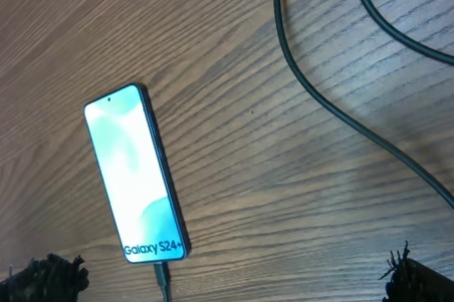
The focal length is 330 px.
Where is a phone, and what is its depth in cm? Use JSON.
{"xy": [120, 115], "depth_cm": 28.9}
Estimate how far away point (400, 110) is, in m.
0.20
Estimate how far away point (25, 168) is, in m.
0.37
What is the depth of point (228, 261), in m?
0.27
